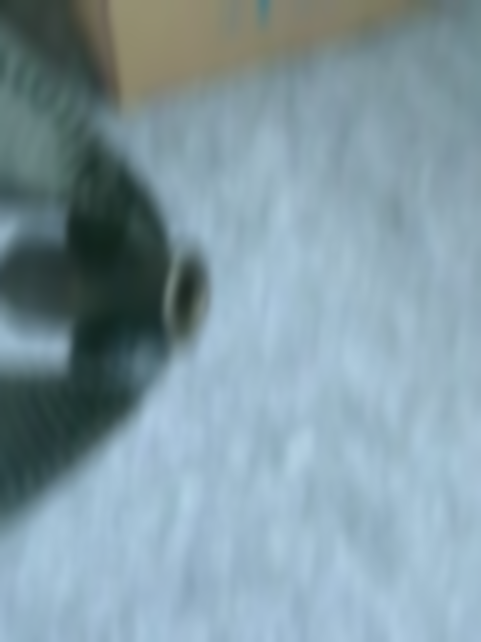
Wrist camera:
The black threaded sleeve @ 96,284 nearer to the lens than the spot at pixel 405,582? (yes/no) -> Yes.
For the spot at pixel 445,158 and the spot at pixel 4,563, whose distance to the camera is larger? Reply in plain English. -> The spot at pixel 445,158, by depth.
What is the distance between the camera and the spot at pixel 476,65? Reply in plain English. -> About 21.6 cm.
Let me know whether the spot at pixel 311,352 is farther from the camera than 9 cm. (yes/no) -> Yes.
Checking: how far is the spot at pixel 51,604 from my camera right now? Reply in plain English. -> Looks like 15.2 cm.
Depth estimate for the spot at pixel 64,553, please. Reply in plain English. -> Maybe 15.6 cm.
